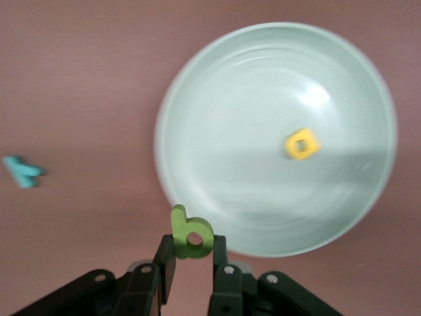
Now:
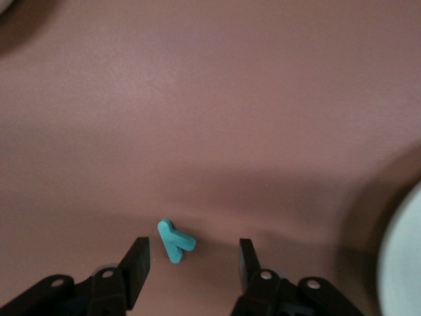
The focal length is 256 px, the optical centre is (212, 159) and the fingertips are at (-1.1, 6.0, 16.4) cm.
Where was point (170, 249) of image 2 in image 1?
[15, 177]
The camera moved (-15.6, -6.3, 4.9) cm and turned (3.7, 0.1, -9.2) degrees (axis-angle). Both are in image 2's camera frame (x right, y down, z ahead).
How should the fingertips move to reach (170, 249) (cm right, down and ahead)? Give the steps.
In image 1: (15, 177)
Lens distortion: small
Corrected for the turn = (15, 177) rotated by (-3.7, -0.1, 9.2) degrees = (12, 162)
Parallax in x = 12 - 170 = -158 px
Pixels from centre = 12 - 212 = -200 px
Depth = (focal length * move right - pixels from centre * move ahead) / parallax = (256 * (-15.6) - (-200) * 4.9) / (-158) = (-3993.6 - (-980)) / (-158) = -3013.6 / (-158) = 19.1 cm
Right of the camera = (x - centre x) * depth / focal length = (170 - 212) * 19.1 / 256 = -3.1 cm
Down from the camera = (y - centre y) * depth / focal length = (249 - 159) * 19.1 / 256 = 6.7 cm
Offset = (right, down, depth) - fingertips = (-3.1, 6.7, 19.1) - (-1.1, 6.0, 16.4) = (-2.0, 0.7, 2.7) cm
Between the fingers? no
